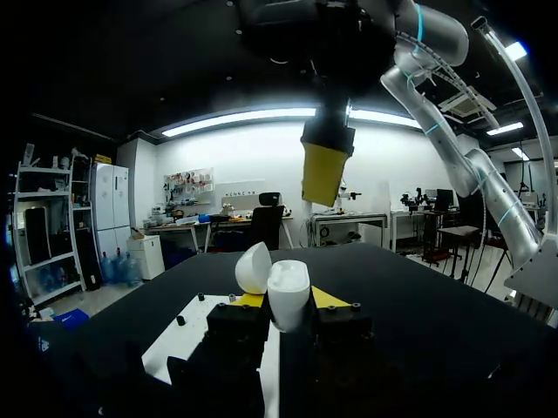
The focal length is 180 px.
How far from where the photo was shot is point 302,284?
0.103 m

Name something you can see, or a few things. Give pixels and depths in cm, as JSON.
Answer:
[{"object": "lid", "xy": [254, 269], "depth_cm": 10.7}, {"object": "white earbud case", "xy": [288, 286], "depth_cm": 10.1}]

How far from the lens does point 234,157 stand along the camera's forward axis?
9.985 ft

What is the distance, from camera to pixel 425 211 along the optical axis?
91.16 inches

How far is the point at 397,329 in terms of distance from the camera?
17.7cm

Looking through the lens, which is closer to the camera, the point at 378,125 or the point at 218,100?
the point at 218,100

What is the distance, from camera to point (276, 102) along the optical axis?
106.88 inches

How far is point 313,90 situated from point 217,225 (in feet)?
8.965

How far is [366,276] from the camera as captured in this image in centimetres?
36.6

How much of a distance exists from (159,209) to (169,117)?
1.799m

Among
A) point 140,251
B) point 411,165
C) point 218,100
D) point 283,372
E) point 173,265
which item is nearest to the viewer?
point 283,372

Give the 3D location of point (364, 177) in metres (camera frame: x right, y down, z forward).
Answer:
(1.283, -0.751, 3.045)

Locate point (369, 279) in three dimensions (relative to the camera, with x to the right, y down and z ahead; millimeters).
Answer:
(161, 127, 345)

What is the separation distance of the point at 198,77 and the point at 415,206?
167.62 inches

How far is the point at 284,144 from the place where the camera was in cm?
305.2

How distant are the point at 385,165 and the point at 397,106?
119.7 cm

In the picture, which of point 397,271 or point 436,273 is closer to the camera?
point 436,273

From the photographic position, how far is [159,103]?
7.678 feet
